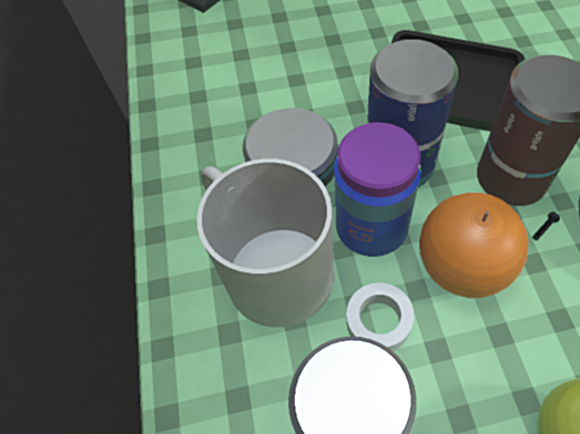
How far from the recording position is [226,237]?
1.343 ft

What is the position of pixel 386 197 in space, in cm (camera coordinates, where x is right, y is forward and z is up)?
(6.8, 35.7, 1.4)

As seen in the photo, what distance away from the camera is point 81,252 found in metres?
0.878

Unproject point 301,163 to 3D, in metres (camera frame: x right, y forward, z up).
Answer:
(0.010, 0.447, 0.046)

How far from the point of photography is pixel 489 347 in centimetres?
38.5

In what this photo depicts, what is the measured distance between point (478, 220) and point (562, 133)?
0.292ft

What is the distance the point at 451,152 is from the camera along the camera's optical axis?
0.482 metres

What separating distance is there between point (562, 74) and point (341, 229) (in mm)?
205

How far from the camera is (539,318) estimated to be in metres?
0.392

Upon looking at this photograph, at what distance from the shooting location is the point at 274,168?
14.69 inches

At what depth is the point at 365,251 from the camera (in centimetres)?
42.2

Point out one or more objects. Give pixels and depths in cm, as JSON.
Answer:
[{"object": "jar", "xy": [375, 187], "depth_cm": 34.5}, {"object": "mug", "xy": [266, 235], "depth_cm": 44.9}, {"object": "can", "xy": [537, 127], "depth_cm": 35.7}]

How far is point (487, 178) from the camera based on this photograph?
0.438m

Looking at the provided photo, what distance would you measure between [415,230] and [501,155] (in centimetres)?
9.6

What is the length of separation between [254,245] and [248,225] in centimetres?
2.5
